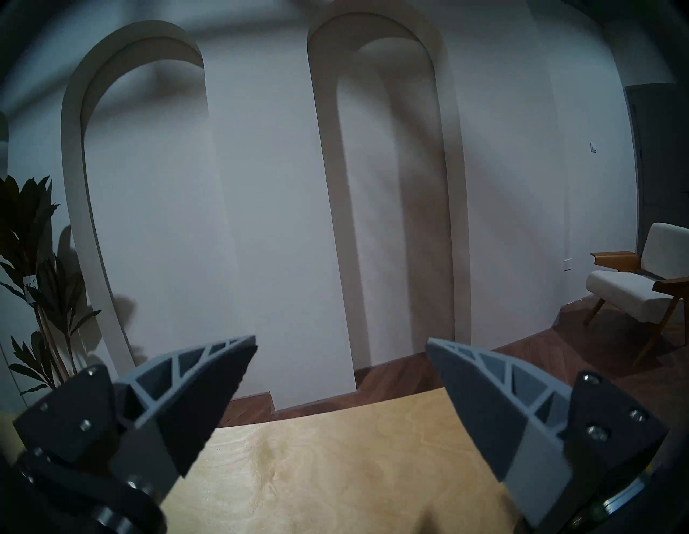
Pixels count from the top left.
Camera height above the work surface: 0.33 metres
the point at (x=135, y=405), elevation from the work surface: 0.29 metres
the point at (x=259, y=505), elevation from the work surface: 0.00 metres
